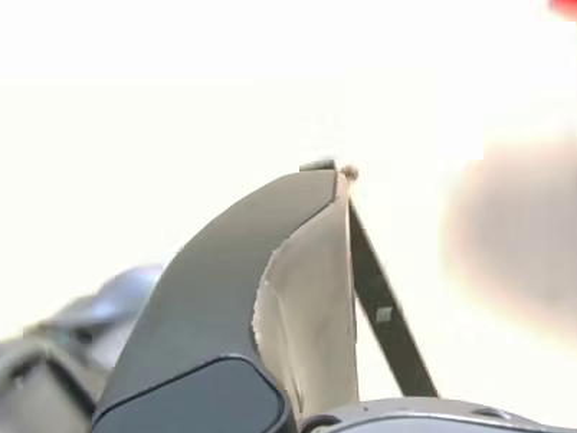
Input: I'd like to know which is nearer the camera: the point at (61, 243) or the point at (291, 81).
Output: the point at (291, 81)
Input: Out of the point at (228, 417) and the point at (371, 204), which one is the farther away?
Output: the point at (371, 204)
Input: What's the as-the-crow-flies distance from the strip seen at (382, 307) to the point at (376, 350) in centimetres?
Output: 2.8 cm
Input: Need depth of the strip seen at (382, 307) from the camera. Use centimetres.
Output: 26.7 cm
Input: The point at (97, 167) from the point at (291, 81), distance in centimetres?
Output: 11.9 cm
